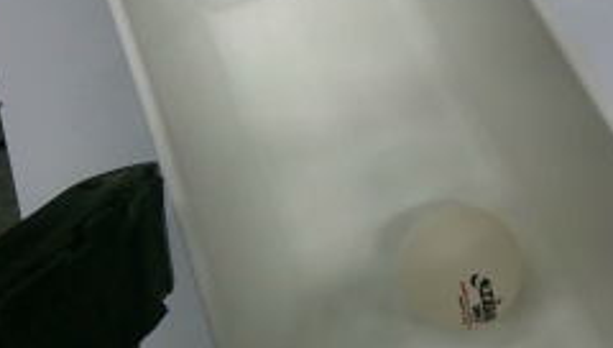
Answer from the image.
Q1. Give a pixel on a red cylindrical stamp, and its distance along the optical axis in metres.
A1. The camera can't see the red cylindrical stamp from here.

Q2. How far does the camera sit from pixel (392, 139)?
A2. 0.216m.

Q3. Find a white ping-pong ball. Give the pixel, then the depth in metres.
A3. (463, 264), 0.164m

